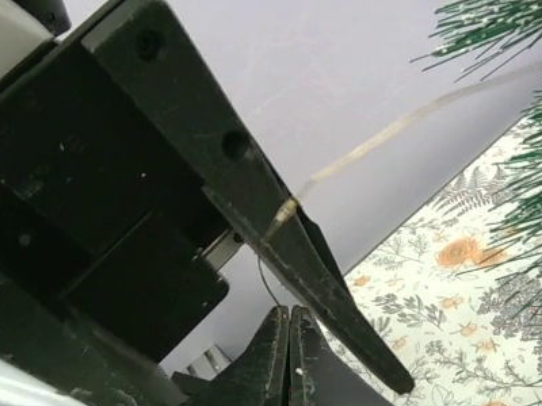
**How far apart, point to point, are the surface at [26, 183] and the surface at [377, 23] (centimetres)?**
65.2 cm

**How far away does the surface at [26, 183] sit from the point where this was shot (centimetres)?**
13.6 cm, roughly.

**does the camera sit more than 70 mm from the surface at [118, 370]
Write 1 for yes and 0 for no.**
1

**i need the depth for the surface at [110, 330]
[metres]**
0.154 m from the camera.

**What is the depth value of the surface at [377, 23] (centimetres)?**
The depth is 71.3 cm.

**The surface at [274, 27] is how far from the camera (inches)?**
Looks like 26.3 in.

